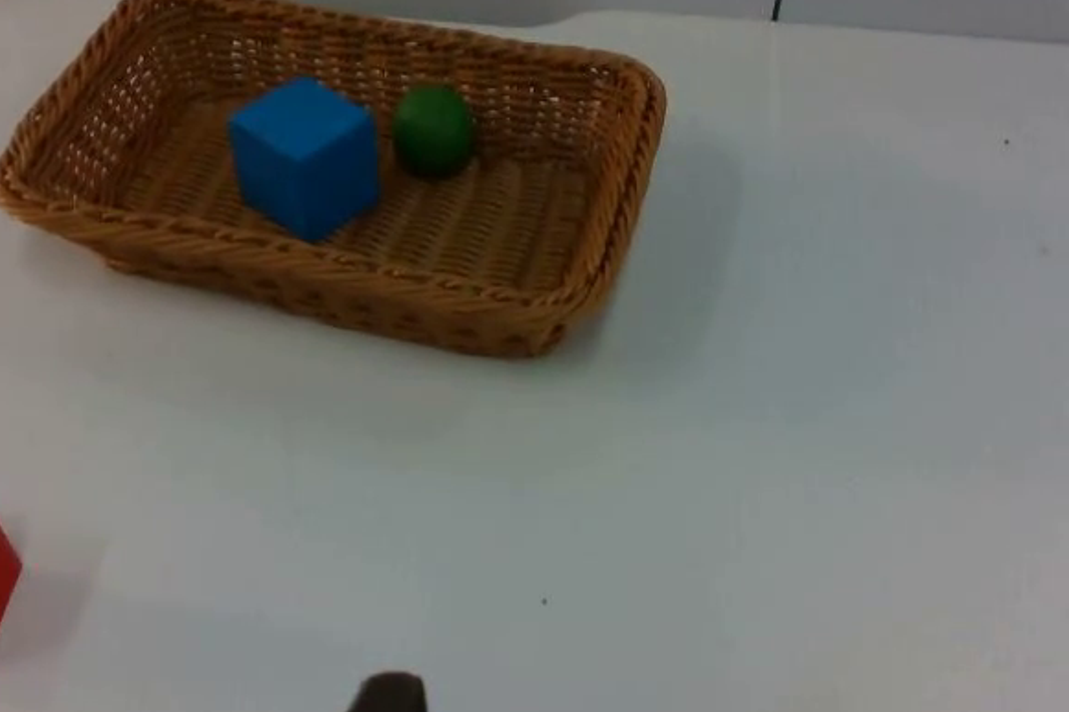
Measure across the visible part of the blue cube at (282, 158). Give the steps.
True span ~ 7.1 cm
Edges: (233, 162), (375, 153)
Span in pixels = sqrt((375 - 233)**2 + (162 - 153)**2) = 142 px
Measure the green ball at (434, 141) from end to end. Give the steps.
True span ~ 4.8 cm
Edges: (434, 83), (434, 179)
Span in pixels = 179 - 83 = 96 px
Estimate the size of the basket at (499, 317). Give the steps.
True span ~ 30.3 cm
Edges: (25, 117), (637, 219)
Span in pixels = sqrt((637 - 25)**2 + (219 - 117)**2) = 620 px
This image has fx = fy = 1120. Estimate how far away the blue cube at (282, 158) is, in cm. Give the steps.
Distance from the camera = focal length * true span / span in pixels = 1120 * 7.1 / 142 = 56.0 cm
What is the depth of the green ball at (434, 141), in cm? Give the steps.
Distance from the camera = focal length * true span / span in pixels = 1120 * 4.8 / 96 = 56.0 cm
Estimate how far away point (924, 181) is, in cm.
62.3
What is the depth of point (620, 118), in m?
0.571
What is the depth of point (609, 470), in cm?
48.8
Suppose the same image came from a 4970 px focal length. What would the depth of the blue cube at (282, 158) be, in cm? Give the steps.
Distance from the camera = focal length * true span / span in pixels = 4970 * 7.1 / 142 = 248.5 cm
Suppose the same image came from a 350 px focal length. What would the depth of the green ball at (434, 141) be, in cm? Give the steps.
Distance from the camera = focal length * true span / span in pixels = 350 * 4.8 / 96 = 17.5 cm
